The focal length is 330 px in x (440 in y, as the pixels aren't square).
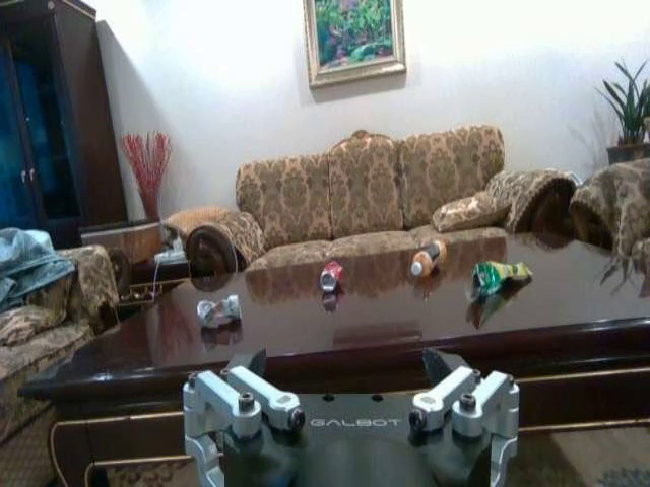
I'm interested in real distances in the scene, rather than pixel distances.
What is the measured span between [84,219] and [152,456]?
7.835 ft

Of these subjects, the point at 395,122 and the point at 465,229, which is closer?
the point at 465,229

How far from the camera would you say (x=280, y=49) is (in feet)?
8.960

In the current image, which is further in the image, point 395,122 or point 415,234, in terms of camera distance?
point 395,122

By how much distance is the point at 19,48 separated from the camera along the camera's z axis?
8.164 ft

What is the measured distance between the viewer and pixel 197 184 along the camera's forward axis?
291.8cm

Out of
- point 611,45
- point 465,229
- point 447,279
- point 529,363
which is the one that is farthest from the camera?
point 611,45

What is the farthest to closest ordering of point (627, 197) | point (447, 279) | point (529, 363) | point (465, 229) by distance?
point (465, 229), point (627, 197), point (447, 279), point (529, 363)

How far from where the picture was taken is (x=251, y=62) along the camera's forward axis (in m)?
2.764

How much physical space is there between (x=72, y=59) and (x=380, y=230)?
101.34 inches

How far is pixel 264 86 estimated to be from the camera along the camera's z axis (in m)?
2.778

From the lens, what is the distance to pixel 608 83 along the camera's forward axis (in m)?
2.371

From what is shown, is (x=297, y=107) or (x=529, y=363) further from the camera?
(x=297, y=107)

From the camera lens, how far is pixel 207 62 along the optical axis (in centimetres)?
279.1

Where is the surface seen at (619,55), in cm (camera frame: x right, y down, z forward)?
(221.8, -111.6, 249.1)

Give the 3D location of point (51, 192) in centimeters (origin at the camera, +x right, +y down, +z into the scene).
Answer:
(-221.7, -34.9, 261.5)

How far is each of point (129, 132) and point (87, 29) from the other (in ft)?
2.135

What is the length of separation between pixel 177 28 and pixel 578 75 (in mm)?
3261

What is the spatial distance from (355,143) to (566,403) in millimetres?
2049

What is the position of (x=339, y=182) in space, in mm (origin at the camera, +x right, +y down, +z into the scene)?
(89, -389, 2507)

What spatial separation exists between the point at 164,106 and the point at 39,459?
227.2cm

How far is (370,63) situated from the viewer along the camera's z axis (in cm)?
269.7

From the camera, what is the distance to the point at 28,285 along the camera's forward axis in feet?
4.624
